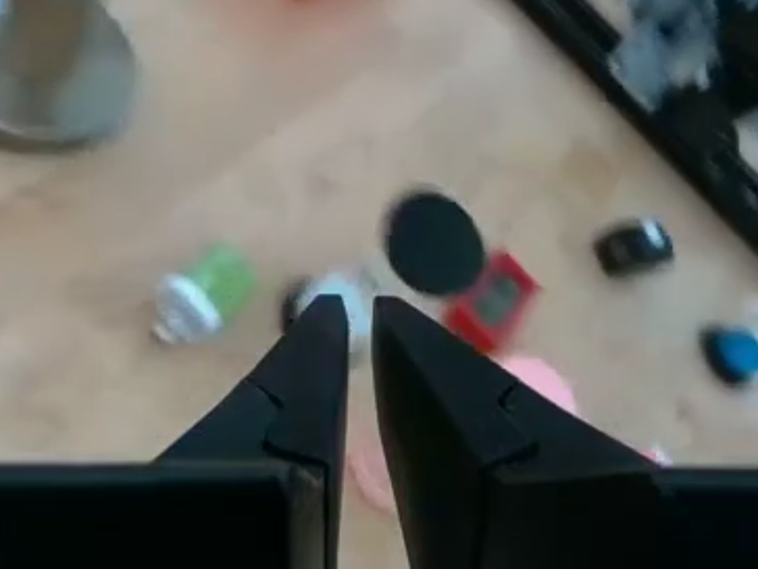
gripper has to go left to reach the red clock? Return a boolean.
False
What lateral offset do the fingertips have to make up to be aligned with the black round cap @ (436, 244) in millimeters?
73 mm to the right
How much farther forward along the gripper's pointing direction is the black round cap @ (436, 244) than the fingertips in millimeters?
273 mm
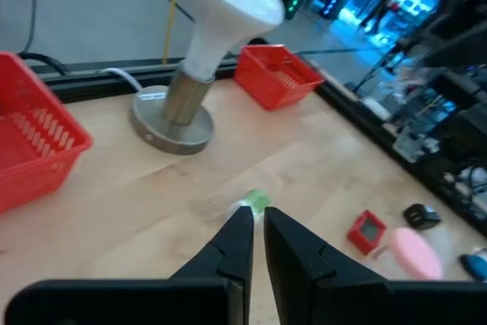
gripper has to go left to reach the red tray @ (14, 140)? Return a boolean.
True
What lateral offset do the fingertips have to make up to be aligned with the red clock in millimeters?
162 mm to the right
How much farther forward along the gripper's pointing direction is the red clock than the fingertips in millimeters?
223 mm
